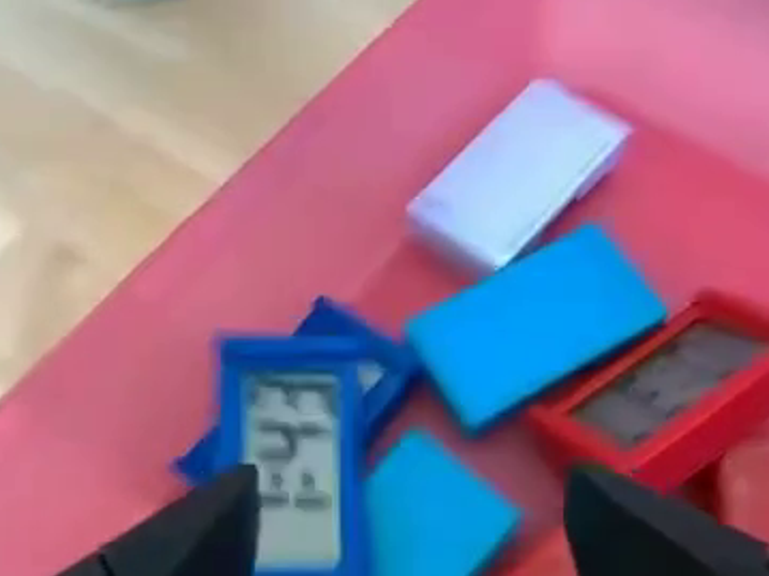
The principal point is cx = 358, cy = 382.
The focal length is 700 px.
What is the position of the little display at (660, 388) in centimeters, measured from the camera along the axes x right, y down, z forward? (7.4, 0.3, 16.8)
